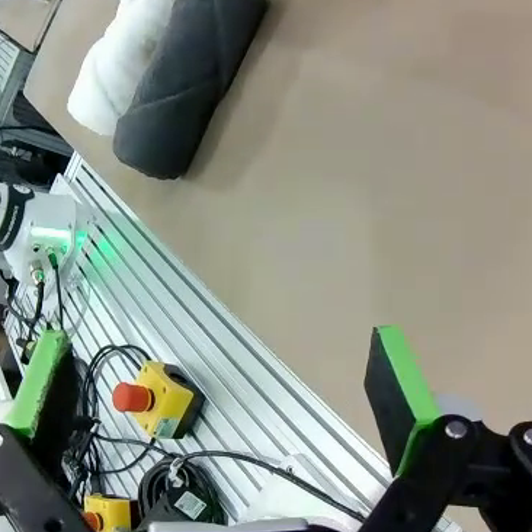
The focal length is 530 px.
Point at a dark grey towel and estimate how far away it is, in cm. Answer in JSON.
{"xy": [218, 10], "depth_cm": 46.8}
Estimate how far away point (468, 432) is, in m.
0.093
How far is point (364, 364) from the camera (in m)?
0.340
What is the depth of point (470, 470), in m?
0.087
